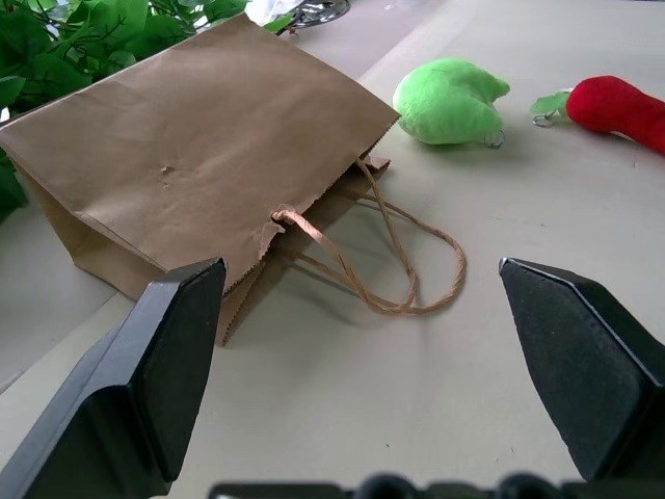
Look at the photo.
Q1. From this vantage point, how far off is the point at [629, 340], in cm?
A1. 6.5

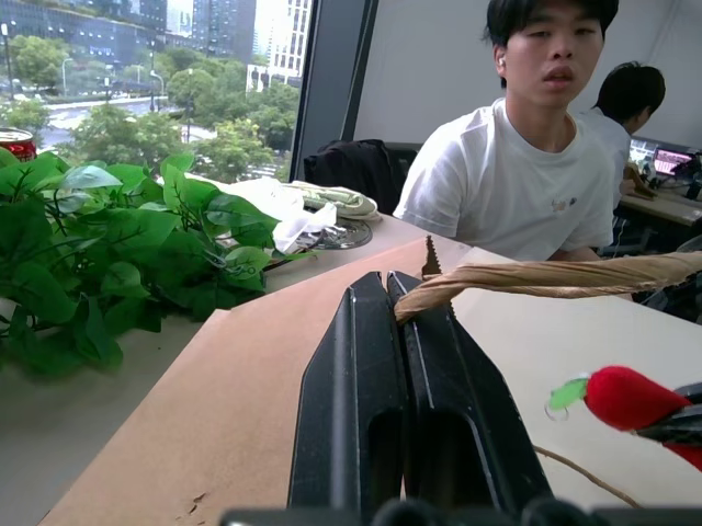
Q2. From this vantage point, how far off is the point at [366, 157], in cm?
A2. 109.7

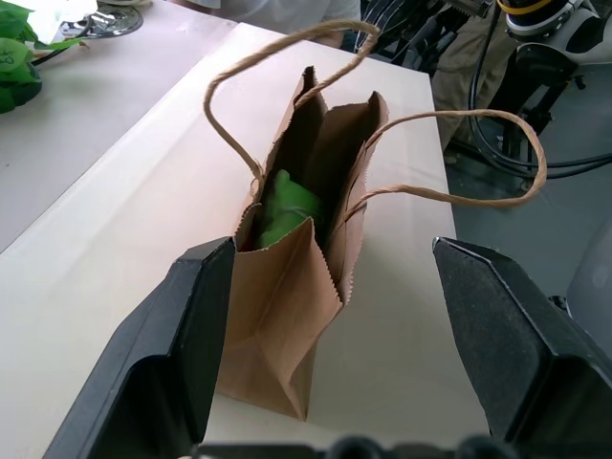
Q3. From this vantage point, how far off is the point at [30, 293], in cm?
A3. 26.0

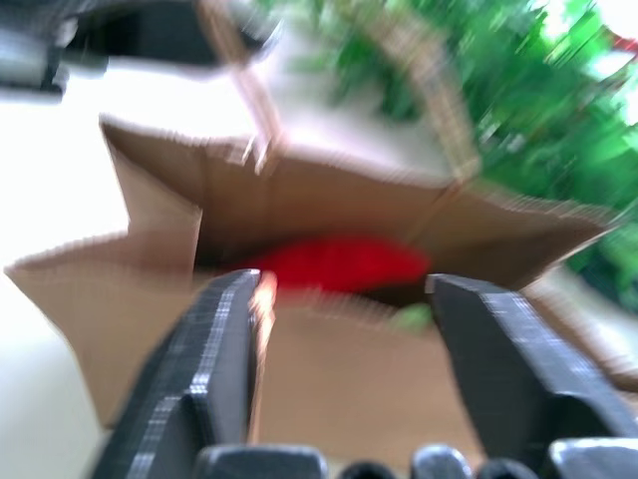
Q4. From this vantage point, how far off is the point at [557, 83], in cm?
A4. 36.3

